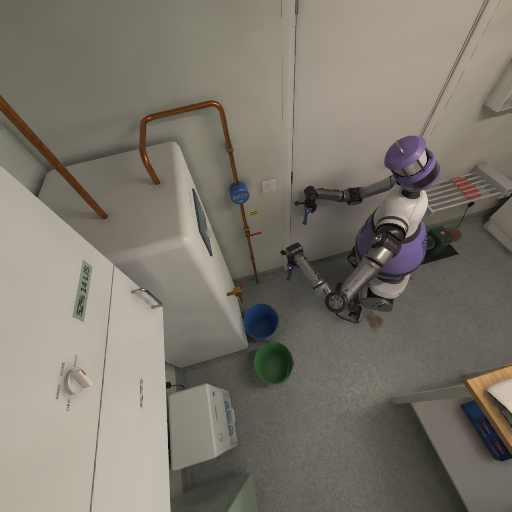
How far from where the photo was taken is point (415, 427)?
5.070ft

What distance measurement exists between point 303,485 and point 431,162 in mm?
1861

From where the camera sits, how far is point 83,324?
0.457m

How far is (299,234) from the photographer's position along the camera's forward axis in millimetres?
1891

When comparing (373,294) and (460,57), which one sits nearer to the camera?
(460,57)

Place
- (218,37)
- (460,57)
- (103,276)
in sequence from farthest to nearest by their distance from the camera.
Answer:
(460,57)
(218,37)
(103,276)

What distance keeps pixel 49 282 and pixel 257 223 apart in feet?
4.299

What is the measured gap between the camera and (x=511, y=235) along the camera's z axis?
6.792 ft

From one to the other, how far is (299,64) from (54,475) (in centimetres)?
131.7

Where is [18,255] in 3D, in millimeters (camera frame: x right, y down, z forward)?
(-358, -1, 362)

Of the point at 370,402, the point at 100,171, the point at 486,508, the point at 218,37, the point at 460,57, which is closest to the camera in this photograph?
the point at 218,37

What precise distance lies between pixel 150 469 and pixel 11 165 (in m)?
1.069

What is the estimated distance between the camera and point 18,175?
34.37 inches

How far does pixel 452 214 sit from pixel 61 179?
2.880 metres

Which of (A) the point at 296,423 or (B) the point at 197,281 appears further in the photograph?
(A) the point at 296,423

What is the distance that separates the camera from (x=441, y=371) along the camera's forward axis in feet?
5.575

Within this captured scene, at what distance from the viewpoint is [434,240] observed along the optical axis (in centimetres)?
204.7

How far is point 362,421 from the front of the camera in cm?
159.0

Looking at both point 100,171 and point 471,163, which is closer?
point 100,171

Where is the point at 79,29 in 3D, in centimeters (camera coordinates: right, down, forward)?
(-53.4, -68.6, 72.7)

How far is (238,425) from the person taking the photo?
5.402 feet

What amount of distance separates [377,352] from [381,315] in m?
0.303

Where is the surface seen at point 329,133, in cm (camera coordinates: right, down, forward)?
(38.0, -63.4, 124.3)
